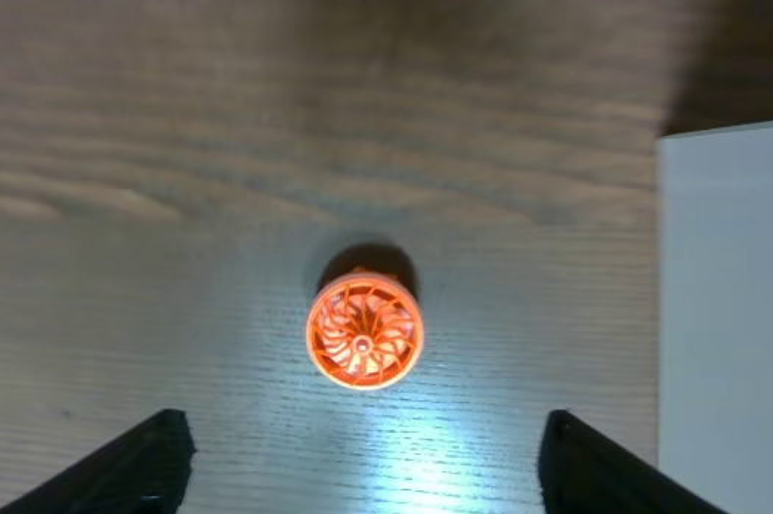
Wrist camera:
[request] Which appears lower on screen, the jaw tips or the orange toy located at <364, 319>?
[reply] The jaw tips.
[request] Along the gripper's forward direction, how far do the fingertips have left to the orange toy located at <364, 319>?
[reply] 0.101 metres.
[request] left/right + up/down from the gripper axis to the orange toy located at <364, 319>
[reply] 0.004 metres right, 0.037 metres down.
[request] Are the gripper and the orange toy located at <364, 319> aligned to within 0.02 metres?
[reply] no
